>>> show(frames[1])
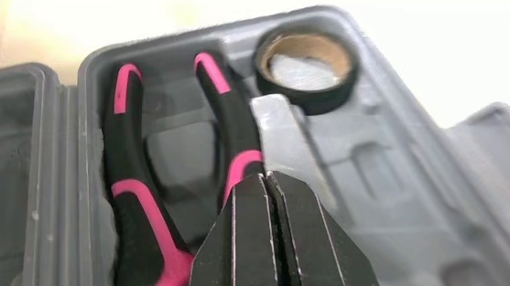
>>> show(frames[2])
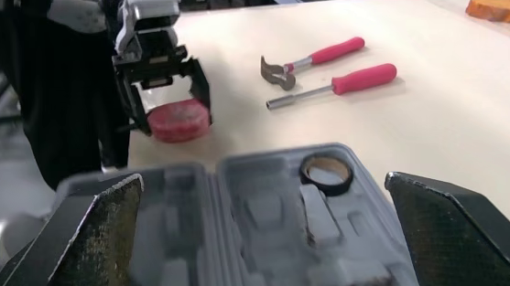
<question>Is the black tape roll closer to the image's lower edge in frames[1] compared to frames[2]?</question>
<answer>no</answer>
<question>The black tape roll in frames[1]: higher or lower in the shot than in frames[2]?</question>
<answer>higher</answer>
